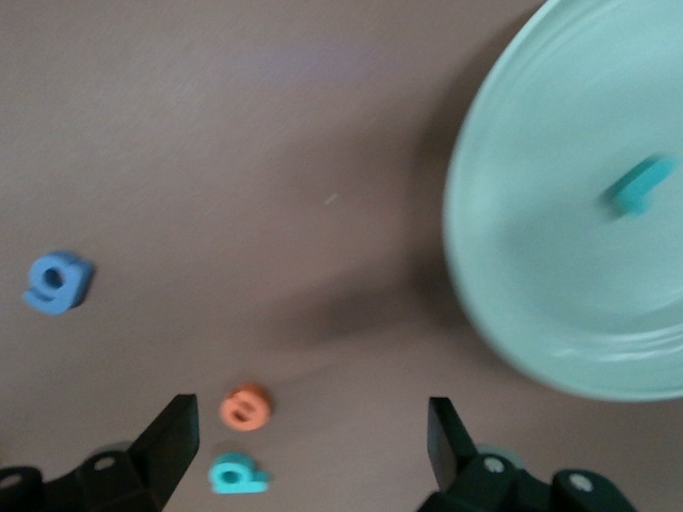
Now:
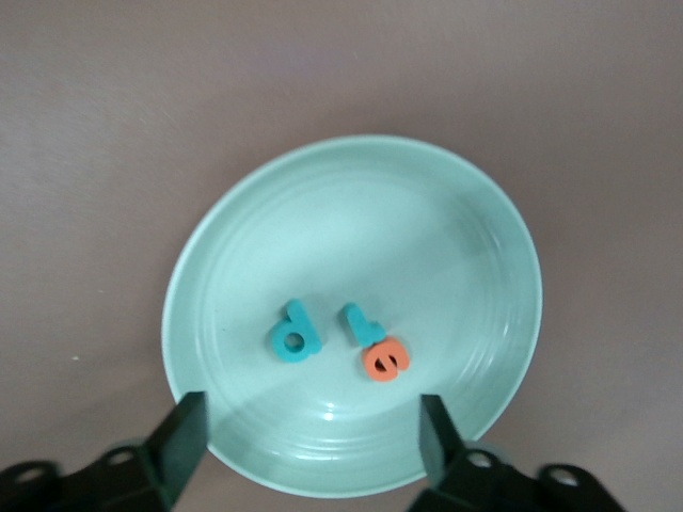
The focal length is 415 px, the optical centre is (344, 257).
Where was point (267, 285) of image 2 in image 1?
[558, 127]
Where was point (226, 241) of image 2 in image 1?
[532, 60]
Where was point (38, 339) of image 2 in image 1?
[299, 171]
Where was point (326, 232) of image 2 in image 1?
[647, 60]
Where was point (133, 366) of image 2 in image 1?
[387, 214]
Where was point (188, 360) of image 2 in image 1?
[466, 202]
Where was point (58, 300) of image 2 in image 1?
[324, 126]
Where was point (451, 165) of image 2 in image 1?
out of view
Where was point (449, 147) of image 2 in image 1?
out of view
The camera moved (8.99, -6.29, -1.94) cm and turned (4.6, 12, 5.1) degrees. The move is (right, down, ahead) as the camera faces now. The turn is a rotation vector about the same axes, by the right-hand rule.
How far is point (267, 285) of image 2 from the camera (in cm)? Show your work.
Same point in image 1: (558, 127)
Lens distortion: small
Corrected for the turn = (558, 127) rotated by (-4.6, -12, -5.1) degrees = (445, 158)
Disparity in x = 445 - 267 = 178 px
Pixels from centre = 445 - 344 = 101 px
Depth = (focal length * move right - pixels from centre * move ahead) / disparity = (415 * 8.99 - 101 * (-1.94)) / 178 = (3730.85 - (-195.94)) / 178 = 3926.79 / 178 = 22.1 cm
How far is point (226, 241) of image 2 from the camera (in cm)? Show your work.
Same point in image 1: (532, 60)
Lens distortion: small
Corrected for the turn = (532, 60) rotated by (-4.6, -12, -5.1) degrees = (416, 100)
Disparity in x = 416 - 226 = 190 px
Pixels from centre = 416 - 344 = 72 px
Depth = (focal length * move right - pixels from centre * move ahead) / disparity = (415 * 8.99 - 72 * (-1.94)) / 190 = (3730.85 - (-139.68)) / 190 = 3870.53 / 190 = 20.4 cm
